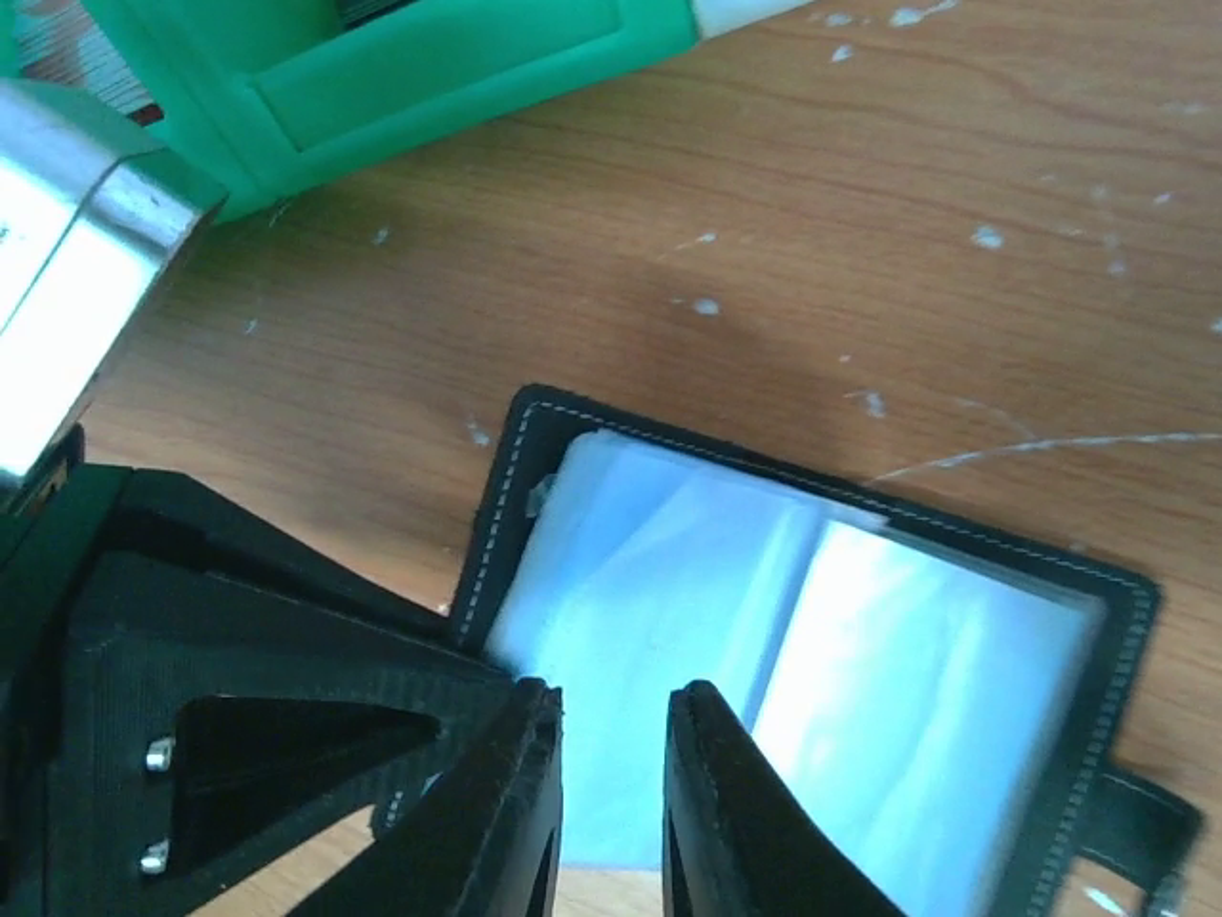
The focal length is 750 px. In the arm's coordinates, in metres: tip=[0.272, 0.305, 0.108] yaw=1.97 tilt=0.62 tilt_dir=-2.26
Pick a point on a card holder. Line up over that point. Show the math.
Card holder: at (1093, 810)
Going straight down, the gripper lands at: (722, 626)
Gap right in the picture ≈ 0.075 m
Gap up in the picture ≈ -0.040 m
Picture right, in the arm's axes = (cos(yaw), sin(yaw)) = (cos(1.97), sin(1.97)) = (-0.389, 0.921)
Picture up, in the arm's axes = (-sin(yaw), cos(yaw)) = (-0.921, -0.389)
Move = gap right × picture right + gap up × picture up = 0.075 × (-0.389, 0.921) + (-0.040) × (-0.921, -0.389) = (0.008, 0.085) m
New position = tip + move = (0.272, 0.305) + (0.008, 0.085) = (0.280, 0.390) m
Length of the move = √(0.008² + 0.085²) = 0.085 m
Lined up before the move (within 0.02 m)? 0.085 ≥ 0.02, so no
